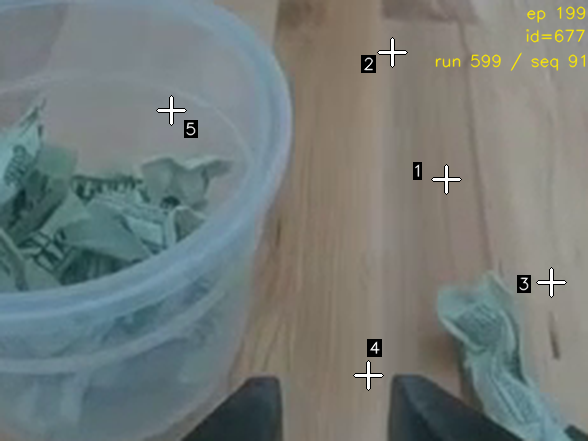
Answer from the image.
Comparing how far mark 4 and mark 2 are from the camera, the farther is mark 2.
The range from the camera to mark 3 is 26.0 cm.
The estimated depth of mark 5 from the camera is 22.0 cm.
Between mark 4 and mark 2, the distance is 15.1 cm.
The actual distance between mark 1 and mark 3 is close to 5.1 cm.
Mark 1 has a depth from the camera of 28.8 cm.
